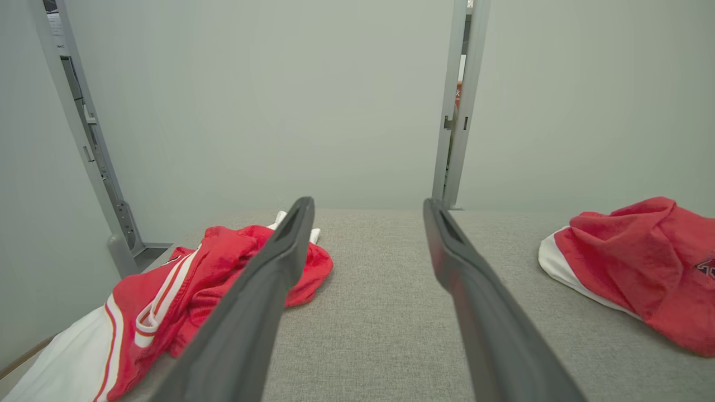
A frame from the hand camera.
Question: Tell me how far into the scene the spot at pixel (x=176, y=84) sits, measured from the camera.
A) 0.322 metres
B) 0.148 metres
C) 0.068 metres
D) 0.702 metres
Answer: D

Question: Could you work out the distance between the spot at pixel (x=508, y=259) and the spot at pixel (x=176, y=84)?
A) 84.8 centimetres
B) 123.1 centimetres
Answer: A

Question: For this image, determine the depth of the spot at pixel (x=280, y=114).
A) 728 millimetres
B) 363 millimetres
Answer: A

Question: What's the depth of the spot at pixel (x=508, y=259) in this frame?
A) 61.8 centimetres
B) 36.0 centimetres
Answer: B

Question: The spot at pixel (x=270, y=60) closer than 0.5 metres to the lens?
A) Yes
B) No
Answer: B

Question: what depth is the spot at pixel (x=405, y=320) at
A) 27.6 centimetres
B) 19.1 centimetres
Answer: A

